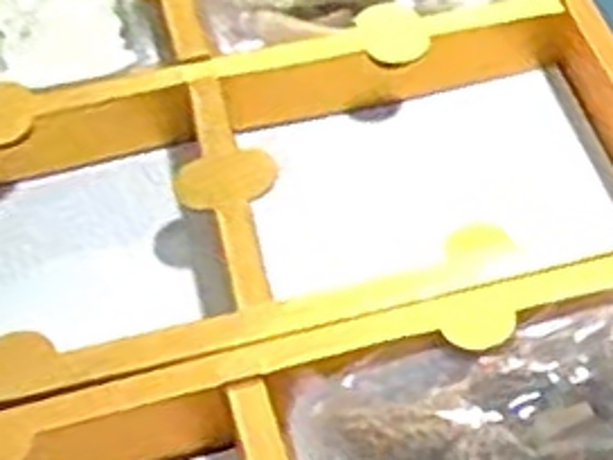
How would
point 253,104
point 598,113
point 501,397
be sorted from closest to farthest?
1. point 501,397
2. point 253,104
3. point 598,113

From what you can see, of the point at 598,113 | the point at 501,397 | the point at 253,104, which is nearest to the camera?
the point at 501,397

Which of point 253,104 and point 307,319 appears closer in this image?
point 307,319

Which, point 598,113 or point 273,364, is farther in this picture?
point 598,113

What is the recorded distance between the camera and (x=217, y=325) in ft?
1.65

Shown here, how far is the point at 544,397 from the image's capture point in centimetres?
47.3

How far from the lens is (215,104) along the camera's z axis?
0.61 metres

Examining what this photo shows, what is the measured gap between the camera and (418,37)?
61.1cm

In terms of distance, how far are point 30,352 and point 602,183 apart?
13.13 inches

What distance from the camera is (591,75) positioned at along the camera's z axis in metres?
0.66

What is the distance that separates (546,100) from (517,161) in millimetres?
35

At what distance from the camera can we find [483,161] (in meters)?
0.65

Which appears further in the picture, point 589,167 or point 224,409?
point 589,167

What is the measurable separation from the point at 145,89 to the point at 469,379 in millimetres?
214

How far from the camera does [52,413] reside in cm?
48.5

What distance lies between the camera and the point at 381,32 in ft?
2.03

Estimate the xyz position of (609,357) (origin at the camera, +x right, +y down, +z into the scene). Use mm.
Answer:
(115, 48, 483)

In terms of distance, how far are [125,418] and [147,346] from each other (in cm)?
3.1

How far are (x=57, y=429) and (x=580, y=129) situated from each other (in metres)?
0.33

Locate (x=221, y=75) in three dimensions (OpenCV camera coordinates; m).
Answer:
(-0.039, -0.072, 0.603)

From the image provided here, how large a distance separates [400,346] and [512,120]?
0.662ft

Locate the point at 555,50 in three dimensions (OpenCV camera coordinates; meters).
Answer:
(0.126, -0.091, 0.645)

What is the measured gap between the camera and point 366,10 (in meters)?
0.63
